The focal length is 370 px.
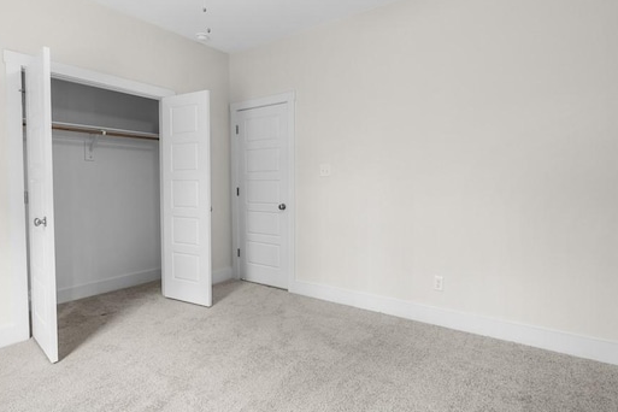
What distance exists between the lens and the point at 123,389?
2.08m

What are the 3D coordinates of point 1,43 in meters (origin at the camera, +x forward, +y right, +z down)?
(2.53, -2.21, -1.17)

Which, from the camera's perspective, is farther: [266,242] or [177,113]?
[266,242]

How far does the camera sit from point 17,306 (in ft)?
8.76

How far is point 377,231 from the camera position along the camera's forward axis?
11.3 ft

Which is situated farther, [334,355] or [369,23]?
[369,23]

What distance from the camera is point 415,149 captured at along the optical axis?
3.20 m

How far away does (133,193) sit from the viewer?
13.8ft

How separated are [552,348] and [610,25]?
216 centimetres

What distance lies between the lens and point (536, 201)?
106 inches

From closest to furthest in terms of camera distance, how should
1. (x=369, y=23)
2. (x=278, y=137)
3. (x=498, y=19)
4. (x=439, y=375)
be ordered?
(x=439, y=375)
(x=498, y=19)
(x=369, y=23)
(x=278, y=137)

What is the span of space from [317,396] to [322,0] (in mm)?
3026

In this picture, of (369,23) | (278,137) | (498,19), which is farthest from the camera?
(278,137)

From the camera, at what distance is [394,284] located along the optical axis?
3376 mm

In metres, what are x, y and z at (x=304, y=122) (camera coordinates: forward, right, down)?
(3.82, -0.06, -0.87)

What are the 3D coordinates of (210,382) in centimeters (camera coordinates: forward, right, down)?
(218, -58, 103)

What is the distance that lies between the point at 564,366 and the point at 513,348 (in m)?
0.31

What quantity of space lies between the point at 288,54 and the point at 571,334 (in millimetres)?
3427

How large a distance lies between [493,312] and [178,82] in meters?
3.60

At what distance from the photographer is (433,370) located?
2406mm

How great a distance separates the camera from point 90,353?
250 centimetres

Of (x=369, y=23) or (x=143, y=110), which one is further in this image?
(x=143, y=110)

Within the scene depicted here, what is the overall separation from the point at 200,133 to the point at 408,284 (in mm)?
2323
